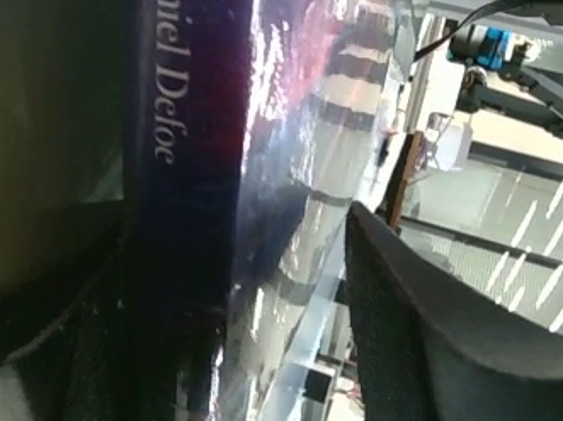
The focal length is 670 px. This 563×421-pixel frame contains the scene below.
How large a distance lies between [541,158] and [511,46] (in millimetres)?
3248

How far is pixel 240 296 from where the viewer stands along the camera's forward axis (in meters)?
0.103

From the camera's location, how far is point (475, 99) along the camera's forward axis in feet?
4.686

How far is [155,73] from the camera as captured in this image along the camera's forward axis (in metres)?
0.076

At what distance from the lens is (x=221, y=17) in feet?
0.233

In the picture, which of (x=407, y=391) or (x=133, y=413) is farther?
(x=133, y=413)

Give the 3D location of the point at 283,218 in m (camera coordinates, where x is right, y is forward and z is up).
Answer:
(0.000, 0.118, -0.001)

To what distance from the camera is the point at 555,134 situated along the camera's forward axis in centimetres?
139.3

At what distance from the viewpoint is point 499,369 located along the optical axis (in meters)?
0.064

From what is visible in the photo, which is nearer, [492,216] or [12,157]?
[12,157]

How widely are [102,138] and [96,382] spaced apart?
1.66 inches

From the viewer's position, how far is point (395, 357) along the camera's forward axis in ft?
0.321

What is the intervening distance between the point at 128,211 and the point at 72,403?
2.5cm

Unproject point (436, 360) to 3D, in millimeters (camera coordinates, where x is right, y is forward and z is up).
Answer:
(17, 76, -16)

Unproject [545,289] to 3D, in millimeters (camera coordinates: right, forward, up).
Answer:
(1655, 4339, -488)

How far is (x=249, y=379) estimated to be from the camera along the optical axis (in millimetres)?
131

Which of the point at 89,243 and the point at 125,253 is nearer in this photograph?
the point at 125,253

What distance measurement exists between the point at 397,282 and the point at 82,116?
57 mm

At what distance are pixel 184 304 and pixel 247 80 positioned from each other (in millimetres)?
37

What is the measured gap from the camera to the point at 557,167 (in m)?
4.274

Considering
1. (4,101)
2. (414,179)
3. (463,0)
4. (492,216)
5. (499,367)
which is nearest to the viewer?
(499,367)

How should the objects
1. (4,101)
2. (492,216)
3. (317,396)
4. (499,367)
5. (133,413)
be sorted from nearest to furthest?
(499,367)
(4,101)
(133,413)
(317,396)
(492,216)

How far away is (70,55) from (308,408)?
2.151ft
